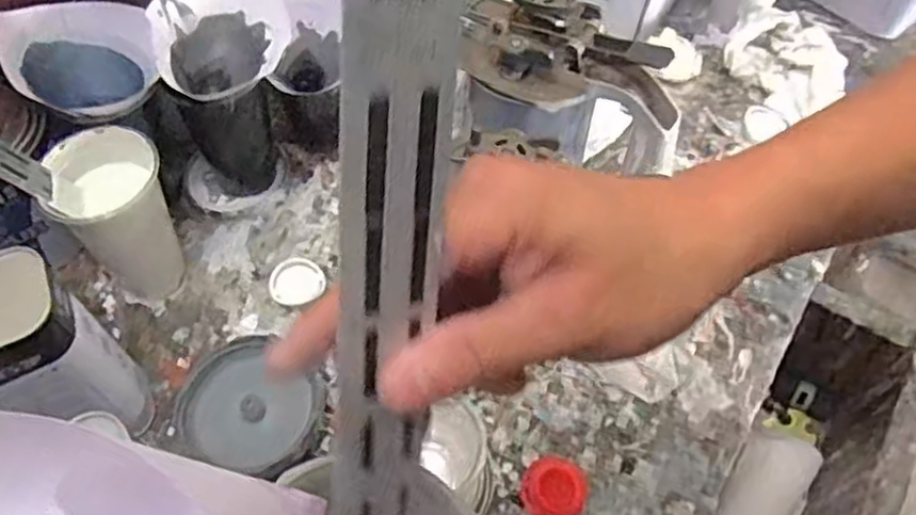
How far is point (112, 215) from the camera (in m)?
0.541
